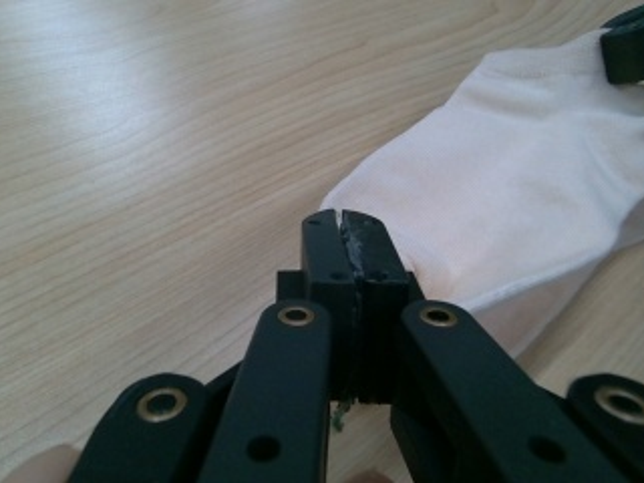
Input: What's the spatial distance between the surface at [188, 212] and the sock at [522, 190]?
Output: 5.2 inches
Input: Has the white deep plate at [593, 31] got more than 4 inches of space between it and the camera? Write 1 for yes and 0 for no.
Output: Not in this picture
